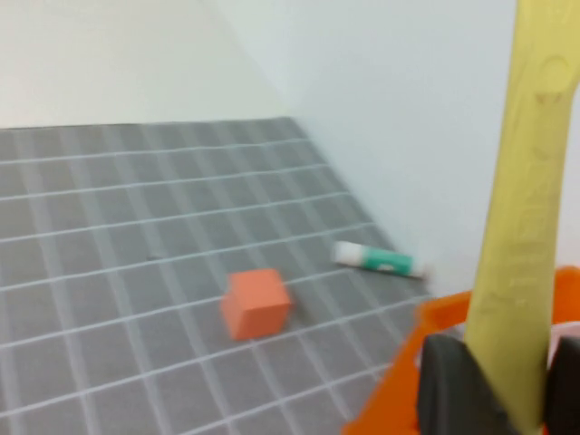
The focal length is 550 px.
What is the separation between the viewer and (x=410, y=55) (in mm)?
512

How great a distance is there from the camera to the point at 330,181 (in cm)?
60.7

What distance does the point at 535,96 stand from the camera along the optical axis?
0.350 feet

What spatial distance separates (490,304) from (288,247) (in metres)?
0.393

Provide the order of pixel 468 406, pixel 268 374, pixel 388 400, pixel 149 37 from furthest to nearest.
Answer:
pixel 149 37 → pixel 268 374 → pixel 388 400 → pixel 468 406

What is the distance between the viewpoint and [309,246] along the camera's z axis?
0.517 metres

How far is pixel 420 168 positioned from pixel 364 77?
0.124 m

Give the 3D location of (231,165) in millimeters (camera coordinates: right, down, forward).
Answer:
(-60, -68, 582)

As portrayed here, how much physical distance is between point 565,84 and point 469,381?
5.9 centimetres

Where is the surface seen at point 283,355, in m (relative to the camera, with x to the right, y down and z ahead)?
(-0.004, 0.095, 0.416)

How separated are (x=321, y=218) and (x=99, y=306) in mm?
237

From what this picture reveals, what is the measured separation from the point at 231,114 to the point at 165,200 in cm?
19.9

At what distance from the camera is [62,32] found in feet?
2.344

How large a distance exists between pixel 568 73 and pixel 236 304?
0.323 metres

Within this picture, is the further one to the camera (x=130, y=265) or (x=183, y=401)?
(x=130, y=265)

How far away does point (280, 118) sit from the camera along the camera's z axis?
0.687 m

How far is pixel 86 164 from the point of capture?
20.53 inches

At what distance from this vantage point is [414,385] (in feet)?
1.015

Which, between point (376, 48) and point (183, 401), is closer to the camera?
point (183, 401)

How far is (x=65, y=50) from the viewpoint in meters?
0.681

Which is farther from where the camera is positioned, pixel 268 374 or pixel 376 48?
pixel 376 48

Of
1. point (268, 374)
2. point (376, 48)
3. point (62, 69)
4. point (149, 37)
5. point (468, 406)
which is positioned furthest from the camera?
point (149, 37)

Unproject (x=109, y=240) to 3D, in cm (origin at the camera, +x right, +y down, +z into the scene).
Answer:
(-14.8, 0.9, 45.7)
